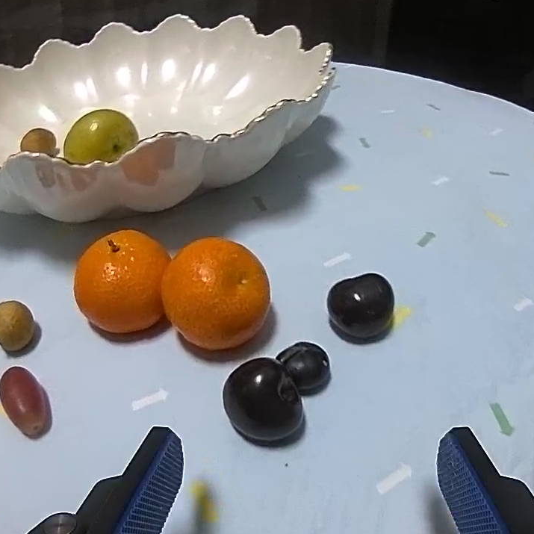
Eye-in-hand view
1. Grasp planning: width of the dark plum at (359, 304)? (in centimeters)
about 2.7 cm
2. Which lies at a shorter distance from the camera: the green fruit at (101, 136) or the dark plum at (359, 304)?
the dark plum
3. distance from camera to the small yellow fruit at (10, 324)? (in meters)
about 0.169 m
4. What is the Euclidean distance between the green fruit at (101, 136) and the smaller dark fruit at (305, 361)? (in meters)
about 0.176 m
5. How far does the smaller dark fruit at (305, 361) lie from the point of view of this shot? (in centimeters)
about 17.0 cm
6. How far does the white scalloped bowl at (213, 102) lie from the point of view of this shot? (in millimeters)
about 348 mm
